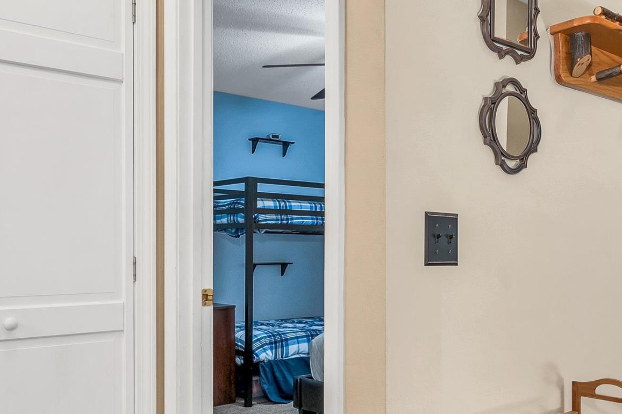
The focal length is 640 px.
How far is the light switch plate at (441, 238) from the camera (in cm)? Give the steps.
Opposite edges: (441, 212), (441, 264)
Actual size ≈ 12.1 cm
Apparent size = 264 − 212 = 52 px
Distance from the camera = focal length × actual size / apparent size = 640 × 12.1 / 52 = 148.9 cm
